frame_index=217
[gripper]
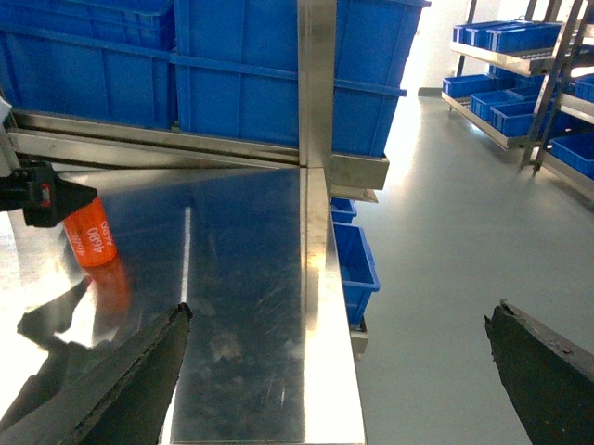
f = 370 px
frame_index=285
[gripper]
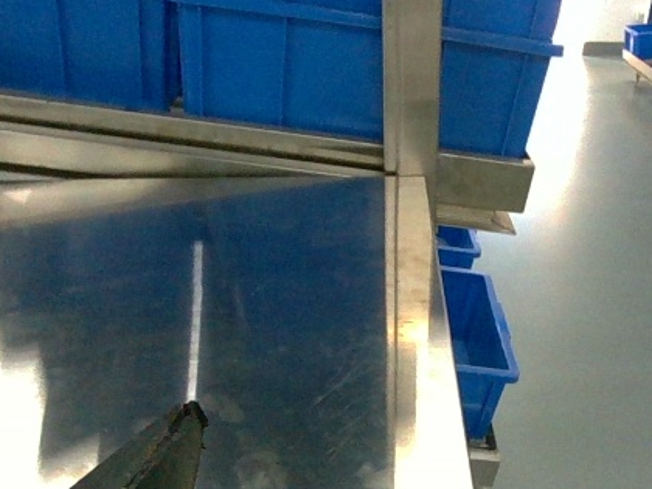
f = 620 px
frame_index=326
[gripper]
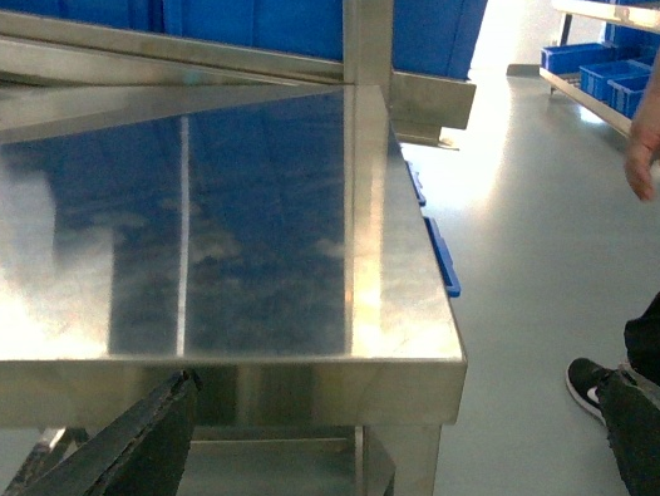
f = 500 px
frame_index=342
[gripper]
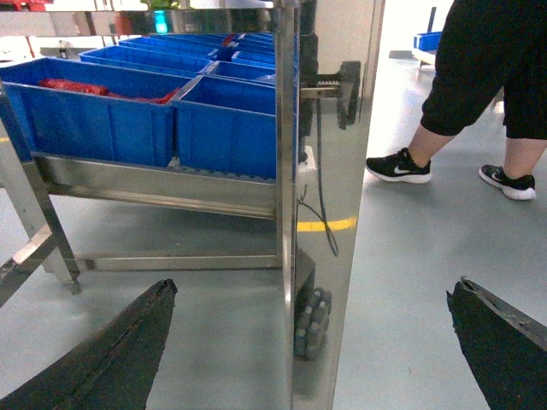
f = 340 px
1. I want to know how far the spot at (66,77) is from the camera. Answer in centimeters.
106 cm
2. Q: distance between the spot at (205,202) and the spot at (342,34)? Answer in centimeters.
77 cm
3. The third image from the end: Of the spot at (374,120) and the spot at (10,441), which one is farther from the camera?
the spot at (374,120)
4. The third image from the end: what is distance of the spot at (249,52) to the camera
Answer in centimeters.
79 cm
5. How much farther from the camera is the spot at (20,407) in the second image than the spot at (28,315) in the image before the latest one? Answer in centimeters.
18 cm
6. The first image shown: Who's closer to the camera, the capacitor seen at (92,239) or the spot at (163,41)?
the capacitor seen at (92,239)
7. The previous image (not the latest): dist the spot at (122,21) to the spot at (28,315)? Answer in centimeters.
69 cm
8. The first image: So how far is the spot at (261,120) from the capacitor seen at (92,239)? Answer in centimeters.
45 cm
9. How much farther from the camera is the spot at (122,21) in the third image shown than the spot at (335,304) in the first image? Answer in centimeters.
38 cm
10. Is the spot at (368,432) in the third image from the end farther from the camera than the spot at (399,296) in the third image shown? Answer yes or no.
yes
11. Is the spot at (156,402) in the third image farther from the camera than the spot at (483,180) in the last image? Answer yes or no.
no
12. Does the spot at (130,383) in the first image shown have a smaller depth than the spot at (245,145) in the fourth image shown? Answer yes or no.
yes
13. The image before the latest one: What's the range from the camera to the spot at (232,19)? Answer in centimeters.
74 cm
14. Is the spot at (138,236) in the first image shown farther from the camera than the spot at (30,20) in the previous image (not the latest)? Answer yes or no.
no
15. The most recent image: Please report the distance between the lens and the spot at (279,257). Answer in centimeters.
93 cm
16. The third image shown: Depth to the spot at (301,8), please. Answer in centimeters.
72 cm
